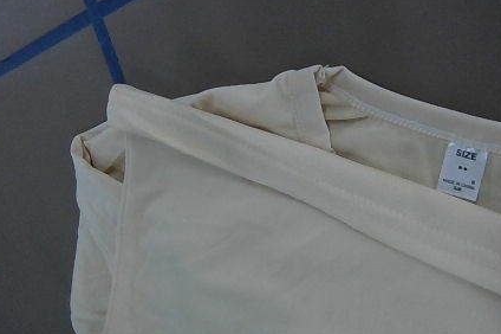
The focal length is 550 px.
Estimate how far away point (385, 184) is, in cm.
28.8
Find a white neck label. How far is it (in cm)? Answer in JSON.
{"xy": [462, 172], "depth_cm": 27.6}
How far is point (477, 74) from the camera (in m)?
0.265
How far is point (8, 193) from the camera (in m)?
0.413
